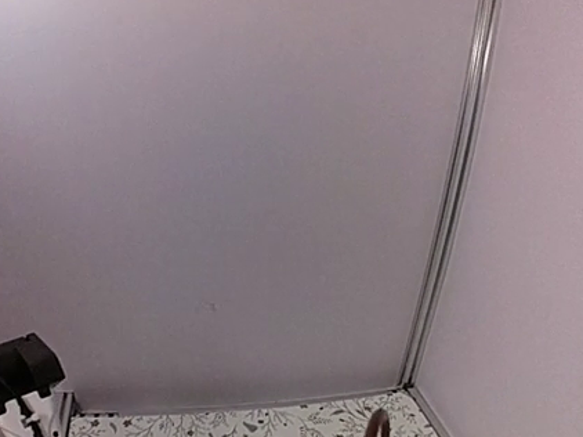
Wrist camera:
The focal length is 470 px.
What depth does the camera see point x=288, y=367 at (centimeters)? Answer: 94.1
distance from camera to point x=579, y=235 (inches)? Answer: 22.5
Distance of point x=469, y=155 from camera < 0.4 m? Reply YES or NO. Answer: NO.
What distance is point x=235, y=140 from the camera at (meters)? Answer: 0.753
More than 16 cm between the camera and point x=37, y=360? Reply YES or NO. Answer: YES.
